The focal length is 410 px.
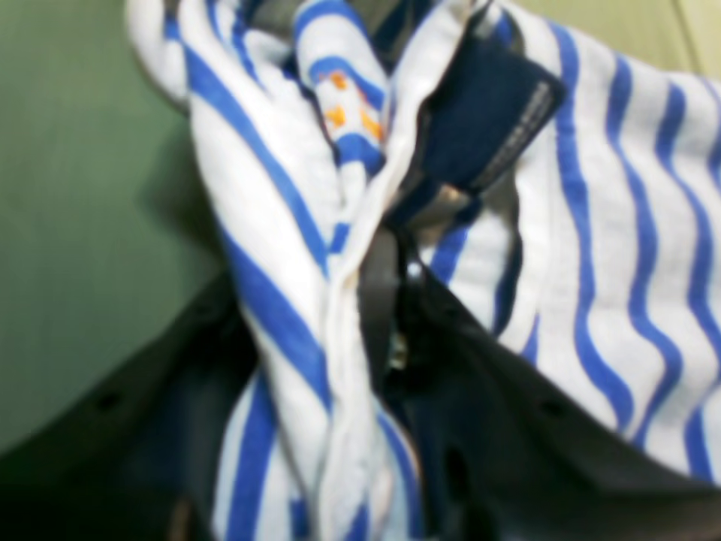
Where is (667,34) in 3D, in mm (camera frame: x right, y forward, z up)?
(201, 283, 155)

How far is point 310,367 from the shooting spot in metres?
0.081

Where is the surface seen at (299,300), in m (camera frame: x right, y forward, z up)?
(-0.013, 0.082, -0.006)

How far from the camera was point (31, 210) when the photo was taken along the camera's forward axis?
0.080 meters

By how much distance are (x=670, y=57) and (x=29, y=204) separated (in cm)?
35.7

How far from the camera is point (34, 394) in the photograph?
0.252 ft

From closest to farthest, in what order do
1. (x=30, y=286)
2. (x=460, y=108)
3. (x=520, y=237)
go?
(x=30, y=286), (x=460, y=108), (x=520, y=237)

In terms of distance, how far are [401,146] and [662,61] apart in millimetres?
270

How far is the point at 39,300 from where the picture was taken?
7.9 cm

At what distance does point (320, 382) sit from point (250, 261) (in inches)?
1.09

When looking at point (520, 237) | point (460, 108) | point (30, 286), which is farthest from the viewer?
point (520, 237)

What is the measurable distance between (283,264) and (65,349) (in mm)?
49

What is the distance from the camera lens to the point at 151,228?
9.3cm

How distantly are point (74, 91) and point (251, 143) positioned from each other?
0.045m

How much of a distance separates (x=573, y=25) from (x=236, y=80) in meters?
0.219

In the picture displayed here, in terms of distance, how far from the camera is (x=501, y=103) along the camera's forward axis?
11.2 cm

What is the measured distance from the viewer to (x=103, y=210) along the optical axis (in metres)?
0.088

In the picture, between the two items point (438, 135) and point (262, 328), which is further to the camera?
point (438, 135)

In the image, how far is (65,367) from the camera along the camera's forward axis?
0.080 meters

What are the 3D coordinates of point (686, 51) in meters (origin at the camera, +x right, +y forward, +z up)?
(0.222, 0.295, 0.149)

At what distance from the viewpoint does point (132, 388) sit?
6.2cm

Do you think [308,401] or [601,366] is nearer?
[308,401]

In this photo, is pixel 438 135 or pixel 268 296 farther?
pixel 438 135
